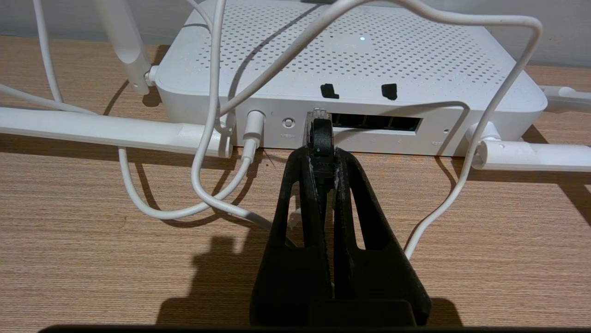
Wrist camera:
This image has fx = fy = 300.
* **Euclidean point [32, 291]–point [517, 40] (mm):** 398
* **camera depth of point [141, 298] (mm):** 124
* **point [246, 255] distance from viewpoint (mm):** 139
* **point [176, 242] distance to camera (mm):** 141
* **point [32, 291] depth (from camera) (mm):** 123
